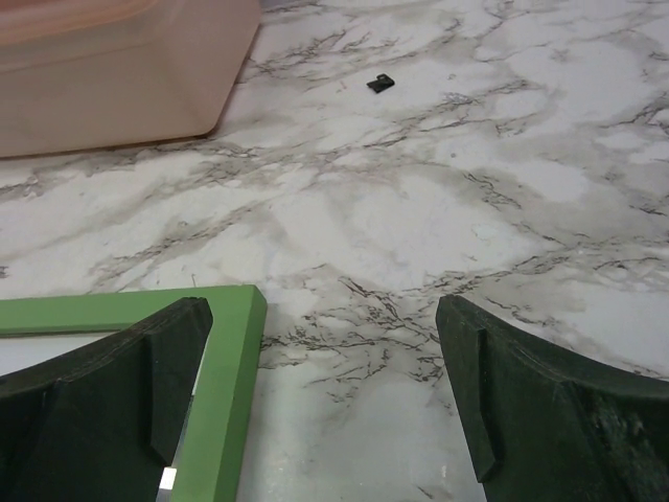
Which is farther out, the spot at pixel (x=226, y=447) or the spot at pixel (x=645, y=389)? Answer in a sentence. Of the two, the spot at pixel (x=226, y=447) and the spot at pixel (x=645, y=389), the farther is the spot at pixel (x=226, y=447).
Which would the camera see as farther away: the spot at pixel (x=78, y=60) or the spot at pixel (x=352, y=377)? Answer in a sentence. Comparing the spot at pixel (x=352, y=377) and the spot at pixel (x=78, y=60), the more distant object is the spot at pixel (x=78, y=60).
Estimate the camera's range to the spot at pixel (x=217, y=420). Report lengths in centimetres. Answer in a sentence. The photo places the spot at pixel (x=217, y=420) at a depth of 18.2 cm.
Which object has the greater depth, the spot at pixel (x=101, y=147) or the spot at pixel (x=189, y=243)? Answer in a sentence. Of the spot at pixel (x=101, y=147) and the spot at pixel (x=189, y=243), the one farther from the camera is the spot at pixel (x=101, y=147).
Length of the straight line joining the spot at pixel (x=78, y=60) and the spot at pixel (x=645, y=389)? Report lengths in centimetres. Answer in a sentence. The distance of the spot at pixel (x=78, y=60) from the spot at pixel (x=645, y=389) is about 33.6 cm.
